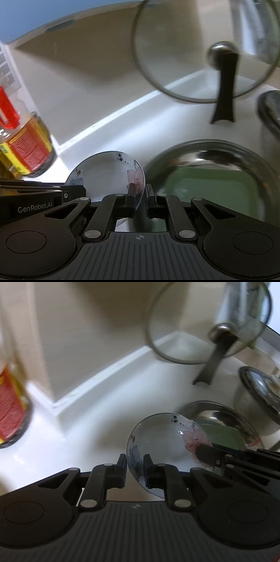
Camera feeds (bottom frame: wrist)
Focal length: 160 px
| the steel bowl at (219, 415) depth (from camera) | 11.2 inches |
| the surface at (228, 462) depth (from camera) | 4.9 inches |
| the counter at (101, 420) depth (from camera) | 10.7 inches |
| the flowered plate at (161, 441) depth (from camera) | 7.1 inches |
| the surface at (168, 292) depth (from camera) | 11.0 inches |
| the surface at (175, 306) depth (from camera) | 13.9 inches |
